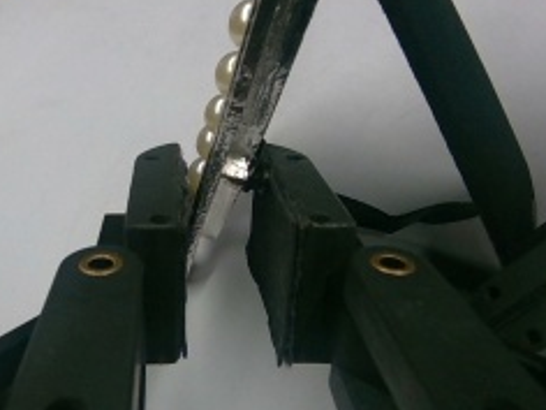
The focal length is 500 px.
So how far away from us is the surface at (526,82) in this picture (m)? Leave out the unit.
0.229
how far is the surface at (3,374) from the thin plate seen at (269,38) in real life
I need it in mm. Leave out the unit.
66
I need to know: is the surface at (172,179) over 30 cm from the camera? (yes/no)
No
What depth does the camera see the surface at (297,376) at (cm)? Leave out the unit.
15.2
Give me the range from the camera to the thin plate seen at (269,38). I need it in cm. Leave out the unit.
8.5
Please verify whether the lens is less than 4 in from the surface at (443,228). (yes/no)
No
